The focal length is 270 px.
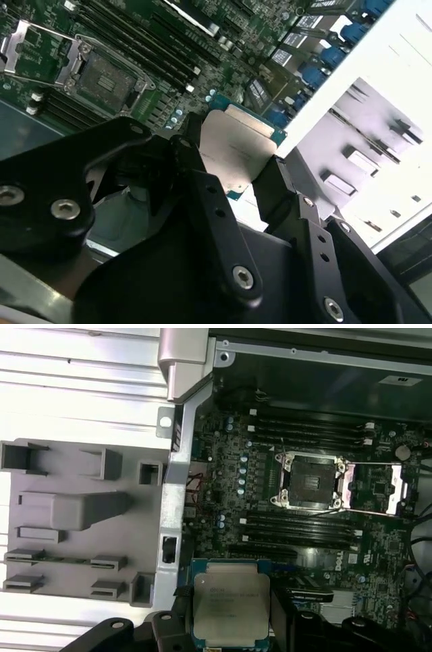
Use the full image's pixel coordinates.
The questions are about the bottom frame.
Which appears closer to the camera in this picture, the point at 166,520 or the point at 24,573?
the point at 166,520

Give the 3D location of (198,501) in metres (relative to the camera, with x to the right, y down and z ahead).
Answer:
(-0.023, 0.011, 0.344)

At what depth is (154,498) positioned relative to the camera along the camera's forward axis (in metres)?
0.36

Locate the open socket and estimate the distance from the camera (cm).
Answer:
[312,481], 34.8 cm

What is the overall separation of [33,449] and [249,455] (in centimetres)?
28.7

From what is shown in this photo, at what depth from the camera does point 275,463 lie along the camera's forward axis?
0.35 meters

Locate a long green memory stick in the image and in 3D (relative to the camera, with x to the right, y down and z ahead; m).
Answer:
(60,558), at (-0.208, 0.087, 0.355)

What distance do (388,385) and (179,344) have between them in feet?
0.65

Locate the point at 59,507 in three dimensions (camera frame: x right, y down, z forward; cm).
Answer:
(-13.0, 1.1, 21.9)

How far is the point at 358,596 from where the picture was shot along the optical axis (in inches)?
14.05

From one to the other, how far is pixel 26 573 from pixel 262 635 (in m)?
0.35

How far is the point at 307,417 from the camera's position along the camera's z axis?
13.59 inches

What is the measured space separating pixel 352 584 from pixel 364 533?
0.234ft

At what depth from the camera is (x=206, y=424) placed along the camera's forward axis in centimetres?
34.7

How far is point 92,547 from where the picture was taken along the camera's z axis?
1.179 feet

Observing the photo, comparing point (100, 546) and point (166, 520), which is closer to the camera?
point (166, 520)

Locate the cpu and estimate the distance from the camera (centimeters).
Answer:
(231, 597), 14.7 centimeters

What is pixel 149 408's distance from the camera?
0.36 meters

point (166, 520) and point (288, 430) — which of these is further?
point (288, 430)

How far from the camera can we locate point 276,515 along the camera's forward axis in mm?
350
